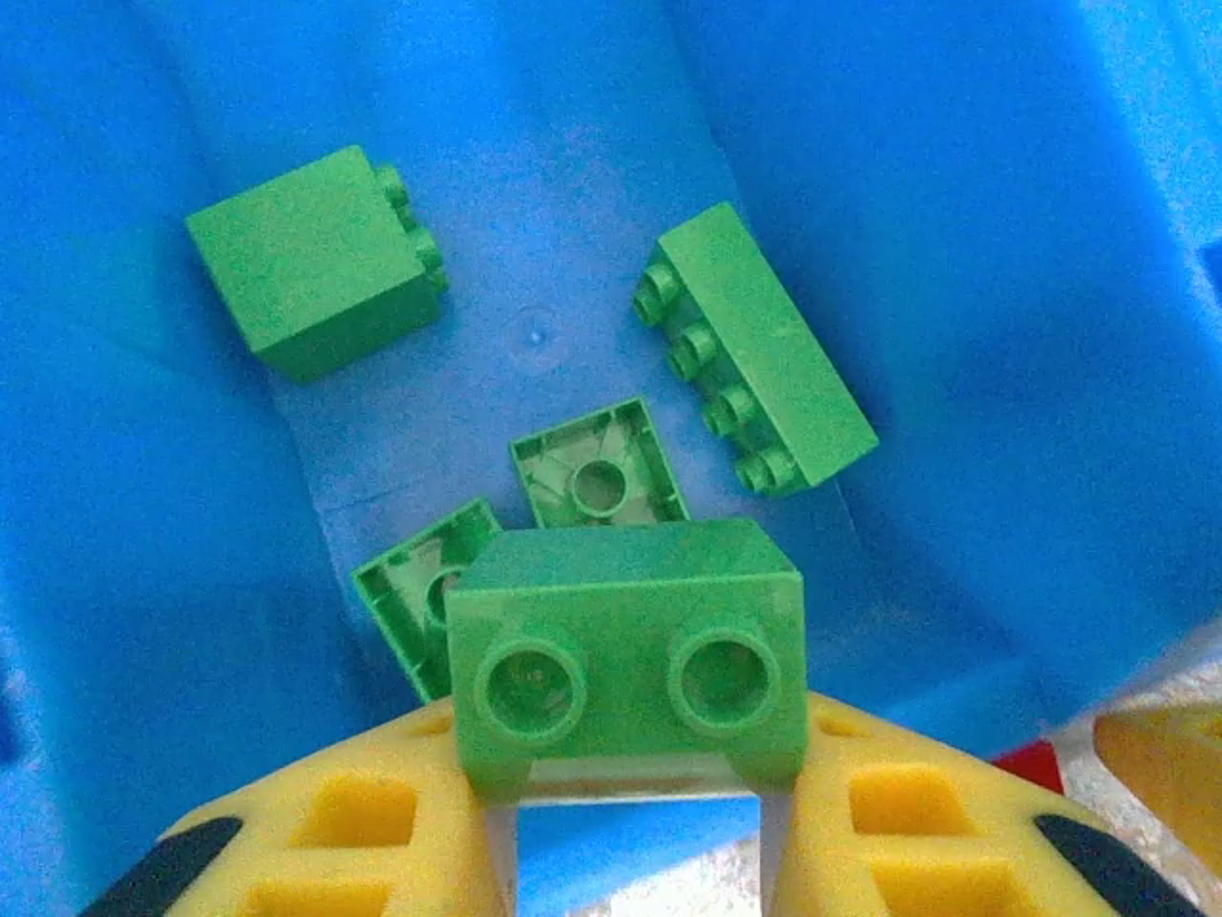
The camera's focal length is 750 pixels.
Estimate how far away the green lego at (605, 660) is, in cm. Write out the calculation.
True size ≈ 3.3 cm
Edge pixels: (449, 668), (806, 651)
Apparent size = sqrt((806 - 449)^2 + (668 - 651)^2) = 357 px
Depth = focal length * true size / apparent size = 750 * 3.3 / 357 = 6.9 cm
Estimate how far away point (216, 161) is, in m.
0.180
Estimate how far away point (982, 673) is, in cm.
13.7
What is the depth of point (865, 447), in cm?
16.0
